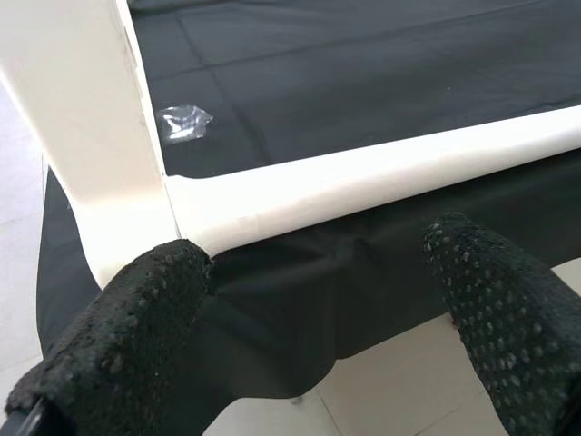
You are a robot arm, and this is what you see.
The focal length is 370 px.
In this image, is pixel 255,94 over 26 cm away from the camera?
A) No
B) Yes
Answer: B
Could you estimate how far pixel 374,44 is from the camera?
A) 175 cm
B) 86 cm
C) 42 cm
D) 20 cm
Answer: C
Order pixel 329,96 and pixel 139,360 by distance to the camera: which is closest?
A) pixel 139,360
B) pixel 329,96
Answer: A
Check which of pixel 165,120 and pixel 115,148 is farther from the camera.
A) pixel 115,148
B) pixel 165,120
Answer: B
